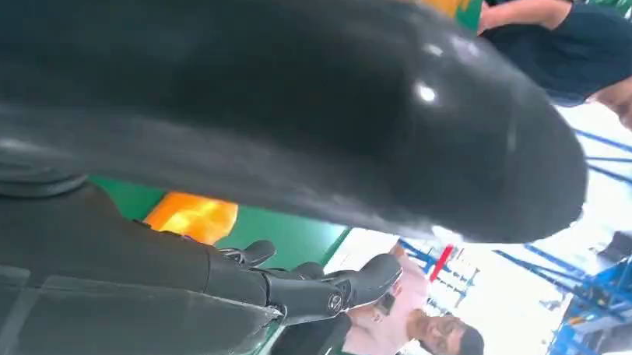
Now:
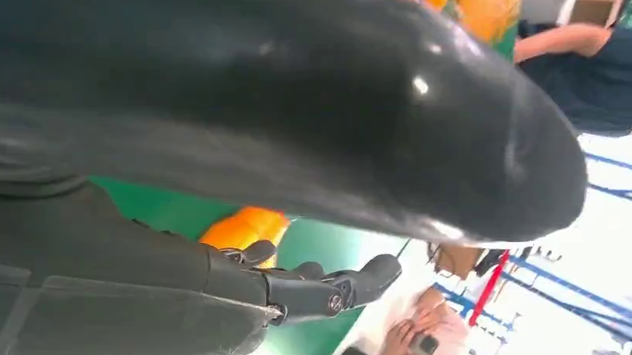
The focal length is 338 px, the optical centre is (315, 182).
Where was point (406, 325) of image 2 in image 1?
hidden
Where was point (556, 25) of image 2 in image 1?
out of view
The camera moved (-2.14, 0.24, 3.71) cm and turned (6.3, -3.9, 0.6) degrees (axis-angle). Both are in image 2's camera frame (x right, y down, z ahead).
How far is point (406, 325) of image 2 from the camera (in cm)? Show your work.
Match in image 1: hidden, so can't triangulate
Depth: about 122.6 cm
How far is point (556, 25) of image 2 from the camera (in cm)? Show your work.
Match in image 1: out of view, so can't triangulate
Depth: about 121.9 cm
